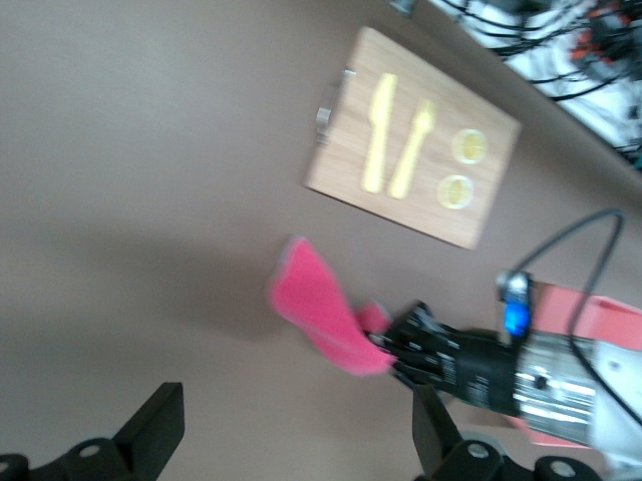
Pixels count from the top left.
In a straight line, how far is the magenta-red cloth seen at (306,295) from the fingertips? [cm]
41.3 centimeters
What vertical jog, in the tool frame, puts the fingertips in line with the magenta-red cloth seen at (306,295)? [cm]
4.8 centimeters down
